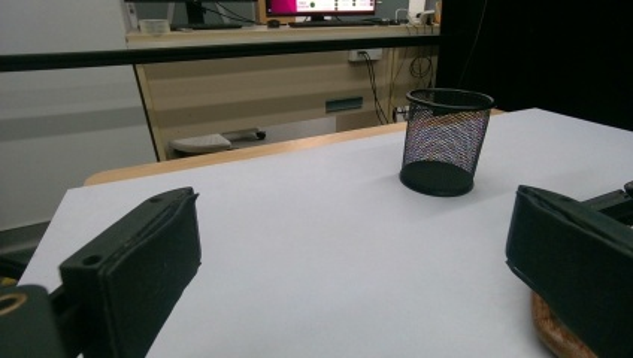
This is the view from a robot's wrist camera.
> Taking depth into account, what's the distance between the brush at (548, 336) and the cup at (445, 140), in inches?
Somewhere around 7.5 inches.
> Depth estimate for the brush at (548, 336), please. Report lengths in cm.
The depth is 18.0 centimeters.
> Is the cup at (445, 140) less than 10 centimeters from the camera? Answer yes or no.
no
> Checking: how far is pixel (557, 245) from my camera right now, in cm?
About 7.4 centimeters from the camera.
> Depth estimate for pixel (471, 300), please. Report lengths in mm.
About 220 millimeters.
